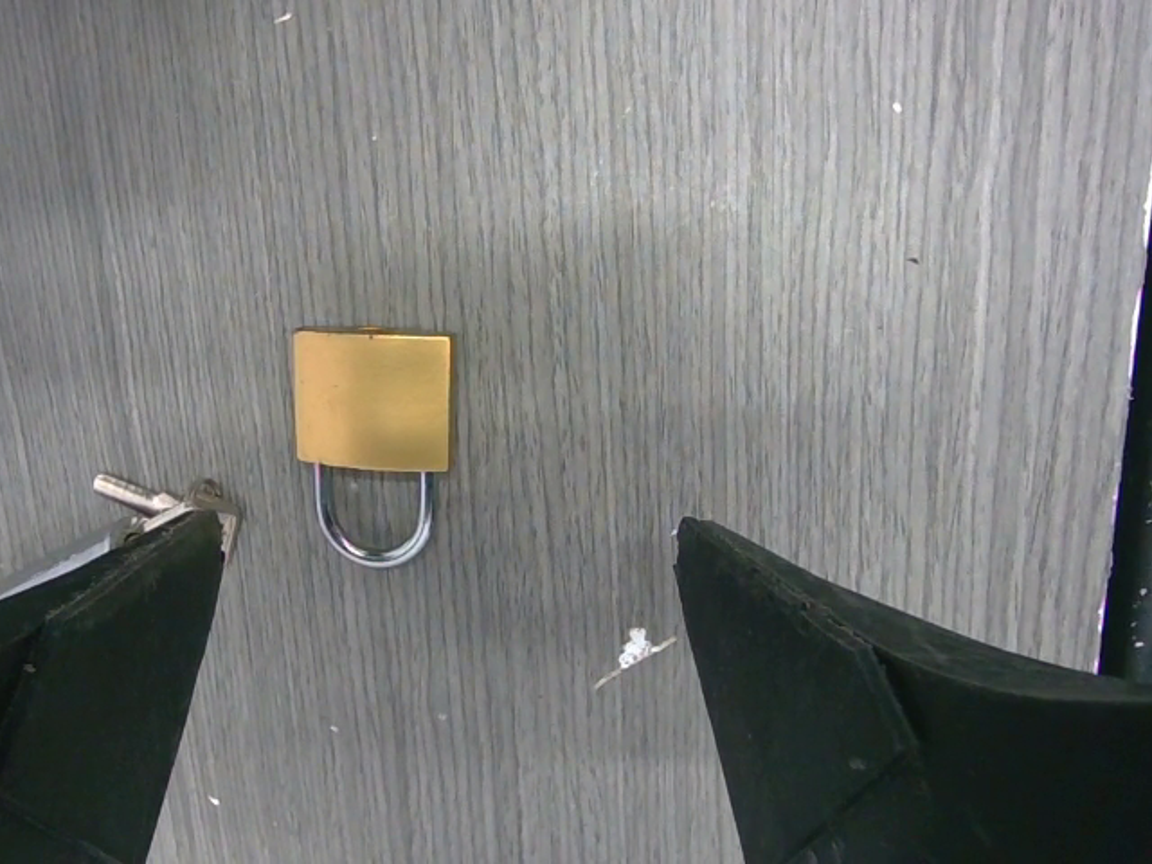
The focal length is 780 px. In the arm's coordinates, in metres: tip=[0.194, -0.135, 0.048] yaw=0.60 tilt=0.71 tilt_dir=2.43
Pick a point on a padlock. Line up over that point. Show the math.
Padlock: at (373, 402)
Spot straight below the gripper: (481, 481)
Gap right in the image ~ -0.022 m
Gap up in the image ~ 0.020 m
Image right, in the arm's axes = (cos(yaw), sin(yaw)) = (cos(0.60), sin(0.60)) = (0.825, 0.565)
Image up, in the arm's axes = (-sin(yaw), cos(yaw)) = (-0.565, 0.825)
Move = gap right * image right + gap up * image up = -0.022 * (0.825, 0.565) + 0.020 * (-0.565, 0.825) = (-0.029, 0.004) m
Target = tip + move = (0.194, -0.135) + (-0.029, 0.004) = (0.165, -0.131) m
Distance to move = sqrt((-0.029)**2 + 0.004**2) = 0.029 m
Lined up before the move (within 0.02 m)? 0.029 >= 0.02, so no
